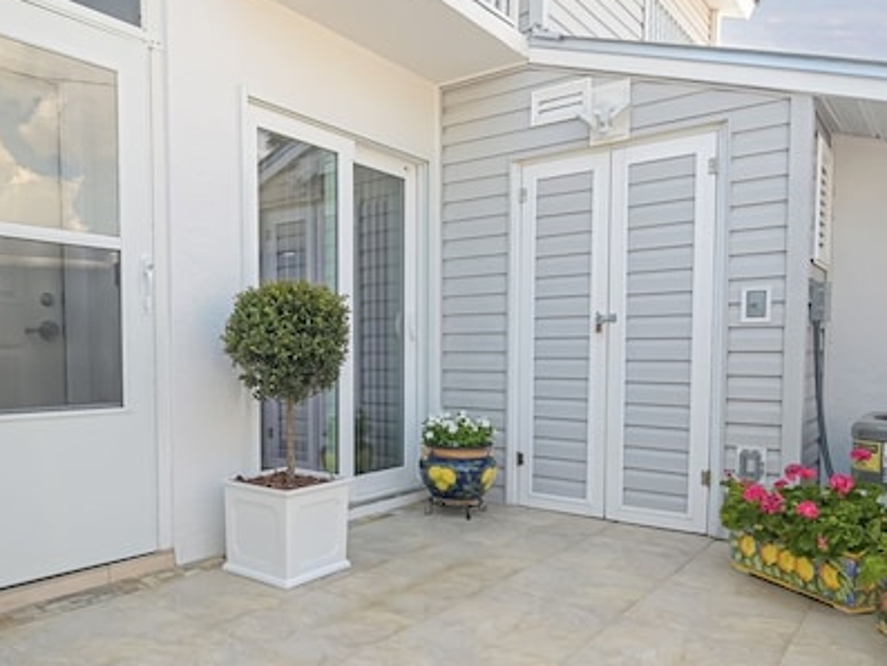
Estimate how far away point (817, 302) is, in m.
3.46
